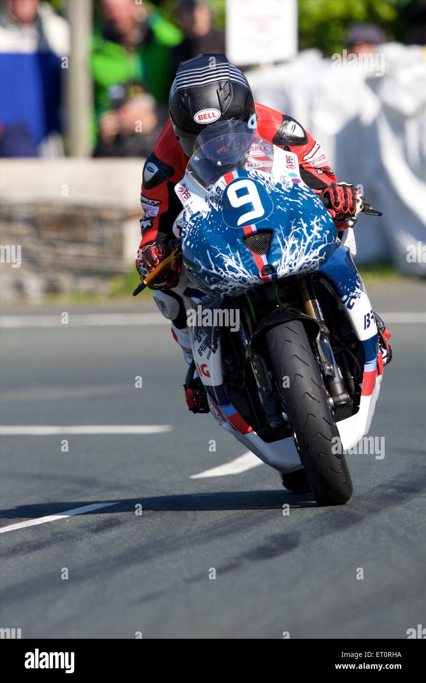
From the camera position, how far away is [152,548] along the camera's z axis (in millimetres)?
4797

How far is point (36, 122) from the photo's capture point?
15.3 meters

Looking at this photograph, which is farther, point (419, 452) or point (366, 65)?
point (366, 65)

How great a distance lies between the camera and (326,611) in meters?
3.83

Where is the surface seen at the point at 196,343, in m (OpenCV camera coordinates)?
(-0.07, 0.01, 5.32)

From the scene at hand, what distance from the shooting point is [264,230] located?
4.81 metres

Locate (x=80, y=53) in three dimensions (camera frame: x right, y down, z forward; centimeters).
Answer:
(-157, -342, 1495)

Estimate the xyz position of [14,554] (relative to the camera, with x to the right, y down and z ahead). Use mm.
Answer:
(-778, 835, 4926)

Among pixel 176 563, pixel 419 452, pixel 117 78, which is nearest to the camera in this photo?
pixel 176 563

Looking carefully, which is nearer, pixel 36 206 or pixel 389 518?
pixel 389 518

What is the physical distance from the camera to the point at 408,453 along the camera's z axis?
689 cm

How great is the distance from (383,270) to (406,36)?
297 inches

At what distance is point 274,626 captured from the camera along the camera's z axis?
3717mm

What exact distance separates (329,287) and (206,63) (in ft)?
3.48

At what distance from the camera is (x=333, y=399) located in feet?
16.6

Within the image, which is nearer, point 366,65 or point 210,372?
point 210,372

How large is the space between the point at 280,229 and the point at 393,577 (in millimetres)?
1412

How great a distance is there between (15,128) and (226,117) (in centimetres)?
1051

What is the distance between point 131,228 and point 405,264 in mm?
2982

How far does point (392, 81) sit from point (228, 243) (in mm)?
9092

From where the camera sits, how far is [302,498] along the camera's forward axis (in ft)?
18.8

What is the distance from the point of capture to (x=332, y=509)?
5.12m

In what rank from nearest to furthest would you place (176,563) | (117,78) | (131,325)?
(176,563), (131,325), (117,78)
